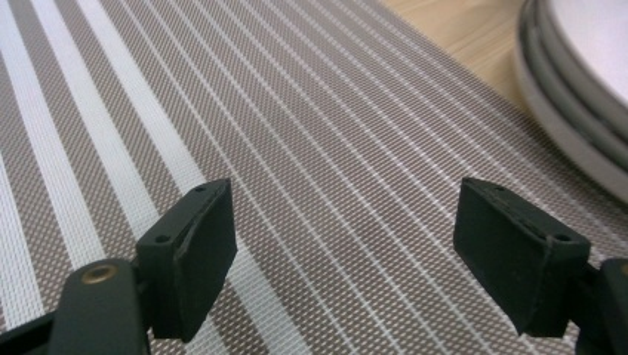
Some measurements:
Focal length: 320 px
the depth at the surface at column 492, row 98 (inches)? Answer: 6.7
Give me the difference in range between the surface at column 341, row 172 and the surface at column 576, row 302, the first being farther. Measure in inches. Answer: 3.2
farther from camera: the surface at column 511, row 335 than the surface at column 471, row 42? Answer: no
What's the depth of the surface at column 6, row 250 in this frame (inches)? Answer: 4.7
Looking at this photo, what's the depth of the surface at column 496, row 271 (inches)? Answer: 3.1
